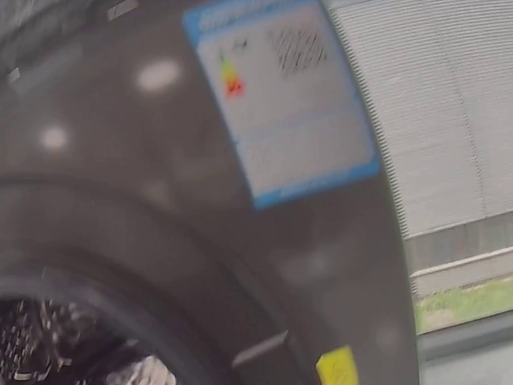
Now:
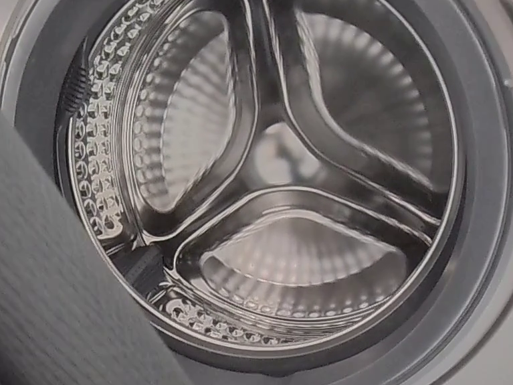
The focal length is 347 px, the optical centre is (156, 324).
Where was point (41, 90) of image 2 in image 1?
out of view
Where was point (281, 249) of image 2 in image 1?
[163, 377]
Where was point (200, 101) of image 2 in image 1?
hidden
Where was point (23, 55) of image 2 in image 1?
out of view
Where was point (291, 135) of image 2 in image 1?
hidden
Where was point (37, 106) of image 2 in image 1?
out of view
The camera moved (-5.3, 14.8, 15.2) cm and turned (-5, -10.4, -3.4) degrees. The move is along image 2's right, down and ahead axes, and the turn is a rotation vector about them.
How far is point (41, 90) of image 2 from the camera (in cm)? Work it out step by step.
Match in image 1: out of view, so can't triangulate
Depth by eye: about 22.0 cm
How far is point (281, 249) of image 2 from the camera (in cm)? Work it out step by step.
Match in image 1: (163, 377)
Lens distortion: too large to triangulate
Depth by eye: about 46.0 cm
